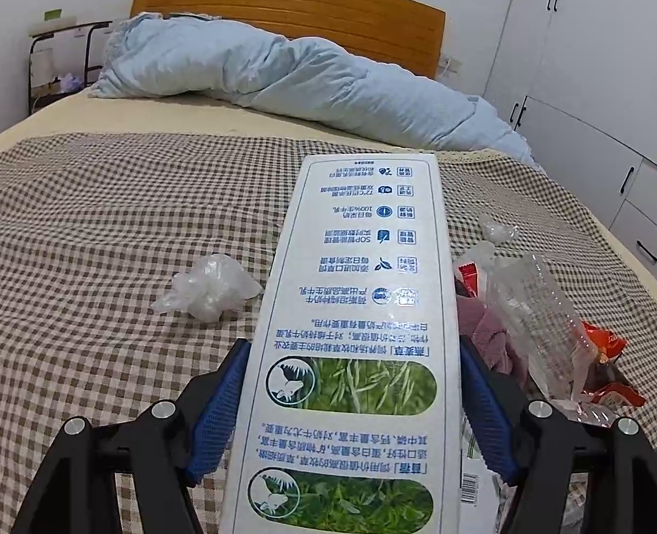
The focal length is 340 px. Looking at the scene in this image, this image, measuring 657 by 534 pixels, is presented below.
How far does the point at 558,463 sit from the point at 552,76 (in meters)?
1.92

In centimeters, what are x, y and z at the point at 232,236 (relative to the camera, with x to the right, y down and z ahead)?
(-10.9, -3.4, 36.8)

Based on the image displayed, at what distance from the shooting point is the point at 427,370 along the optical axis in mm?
93

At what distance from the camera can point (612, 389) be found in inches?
8.45

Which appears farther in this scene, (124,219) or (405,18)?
(405,18)

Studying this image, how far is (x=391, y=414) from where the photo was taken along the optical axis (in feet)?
0.28

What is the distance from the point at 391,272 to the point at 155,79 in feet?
3.46

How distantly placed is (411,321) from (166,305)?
0.655 feet

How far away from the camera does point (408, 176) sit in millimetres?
135

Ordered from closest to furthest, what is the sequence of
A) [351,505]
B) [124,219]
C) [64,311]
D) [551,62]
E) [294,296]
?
1. [351,505]
2. [294,296]
3. [64,311]
4. [124,219]
5. [551,62]

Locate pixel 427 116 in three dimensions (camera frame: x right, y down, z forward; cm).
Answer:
(24.9, -38.2, 76.3)

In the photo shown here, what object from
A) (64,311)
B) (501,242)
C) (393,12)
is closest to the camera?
(64,311)

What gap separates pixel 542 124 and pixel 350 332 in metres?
1.85

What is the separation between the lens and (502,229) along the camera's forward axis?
0.47 meters

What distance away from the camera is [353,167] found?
0.14 meters

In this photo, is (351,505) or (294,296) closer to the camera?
(351,505)

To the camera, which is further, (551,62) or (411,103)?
(551,62)

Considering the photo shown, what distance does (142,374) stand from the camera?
0.20 m

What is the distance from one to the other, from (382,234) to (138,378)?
19.3 cm

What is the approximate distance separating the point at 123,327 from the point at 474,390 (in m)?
0.26

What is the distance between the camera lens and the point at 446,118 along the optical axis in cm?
77.5

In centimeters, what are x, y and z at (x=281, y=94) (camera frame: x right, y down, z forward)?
(-12.7, -44.1, 77.5)

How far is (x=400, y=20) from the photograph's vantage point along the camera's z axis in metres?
1.47
